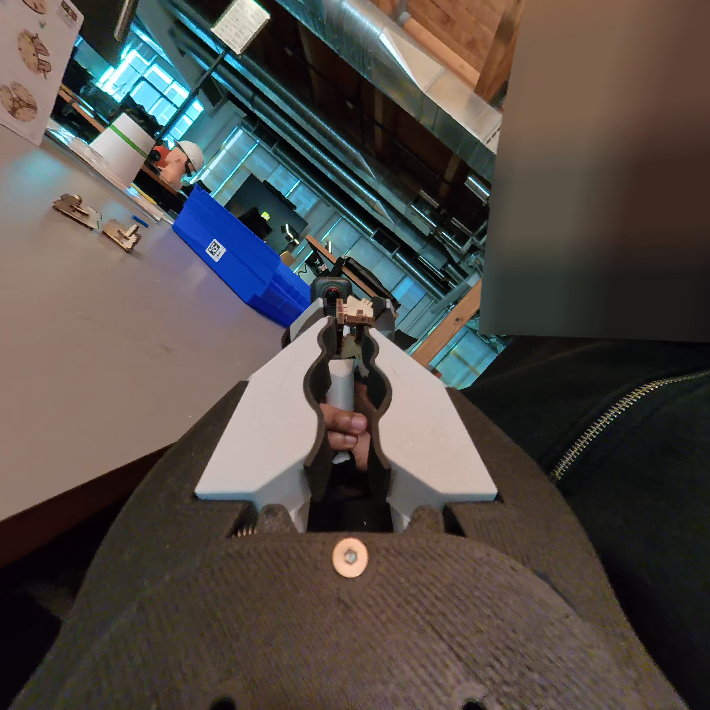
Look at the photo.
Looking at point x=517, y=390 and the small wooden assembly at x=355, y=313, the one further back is point x=517, y=390.
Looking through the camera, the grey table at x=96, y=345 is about 14.7 centimeters away.
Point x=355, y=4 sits 235.7 centimeters from the camera.
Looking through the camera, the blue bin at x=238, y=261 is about 54.3 centimeters away.
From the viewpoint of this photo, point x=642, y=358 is 20.6 centimeters away.
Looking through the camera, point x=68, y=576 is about 10.1 centimeters away.
